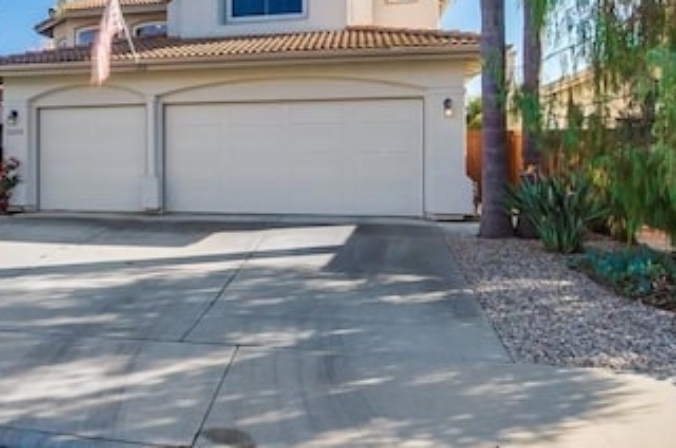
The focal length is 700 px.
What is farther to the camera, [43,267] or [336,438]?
[43,267]

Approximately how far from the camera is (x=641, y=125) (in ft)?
25.5

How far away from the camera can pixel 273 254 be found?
10.3 metres

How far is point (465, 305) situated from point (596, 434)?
10.0ft

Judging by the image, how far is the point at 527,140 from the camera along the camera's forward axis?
1239 cm

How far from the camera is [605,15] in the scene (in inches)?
305

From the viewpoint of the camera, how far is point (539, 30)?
795 cm

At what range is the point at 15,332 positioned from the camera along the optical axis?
6.39 meters

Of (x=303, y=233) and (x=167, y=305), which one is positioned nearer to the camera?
(x=167, y=305)

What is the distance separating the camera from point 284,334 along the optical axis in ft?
21.7

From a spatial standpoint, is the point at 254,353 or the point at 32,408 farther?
the point at 254,353

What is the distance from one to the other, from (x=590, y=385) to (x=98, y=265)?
629cm

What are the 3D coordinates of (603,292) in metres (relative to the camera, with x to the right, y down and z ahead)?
(2.84, 0.71, 8.50)

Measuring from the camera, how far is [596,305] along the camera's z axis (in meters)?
7.93

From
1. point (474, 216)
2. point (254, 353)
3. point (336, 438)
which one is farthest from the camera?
point (474, 216)

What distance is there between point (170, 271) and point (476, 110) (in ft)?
59.4

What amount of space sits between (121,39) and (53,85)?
216cm

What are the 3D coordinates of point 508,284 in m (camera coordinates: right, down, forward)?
(1.92, 0.67, 8.83)

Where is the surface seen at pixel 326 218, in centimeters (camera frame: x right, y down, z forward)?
(-29, -13, 1394)

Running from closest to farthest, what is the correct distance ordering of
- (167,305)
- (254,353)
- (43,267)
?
(254,353)
(167,305)
(43,267)

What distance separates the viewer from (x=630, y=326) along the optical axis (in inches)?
283

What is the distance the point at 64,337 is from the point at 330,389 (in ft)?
8.63

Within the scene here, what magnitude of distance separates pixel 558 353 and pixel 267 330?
2.49 m
